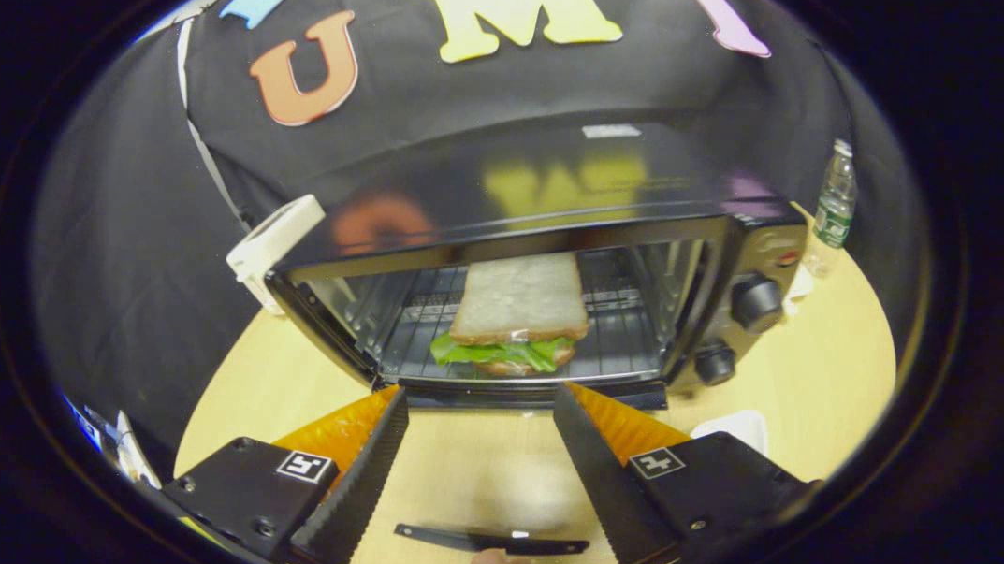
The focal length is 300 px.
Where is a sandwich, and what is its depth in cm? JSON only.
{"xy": [521, 322], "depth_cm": 28.4}
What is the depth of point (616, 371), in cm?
22.3
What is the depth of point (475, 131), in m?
0.515
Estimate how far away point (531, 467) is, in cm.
20.5
